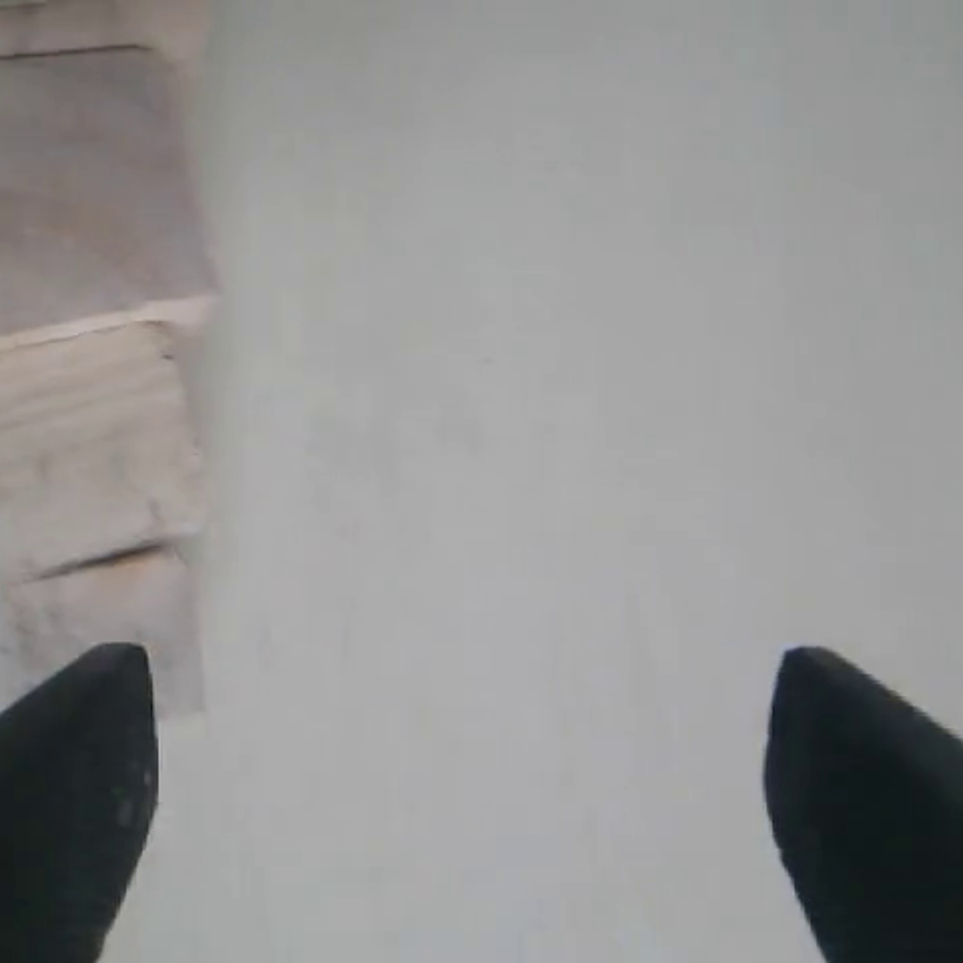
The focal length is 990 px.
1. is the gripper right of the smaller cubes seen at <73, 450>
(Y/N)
Y
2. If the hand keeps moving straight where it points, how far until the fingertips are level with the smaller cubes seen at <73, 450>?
10.6 cm
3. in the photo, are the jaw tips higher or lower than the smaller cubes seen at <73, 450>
lower
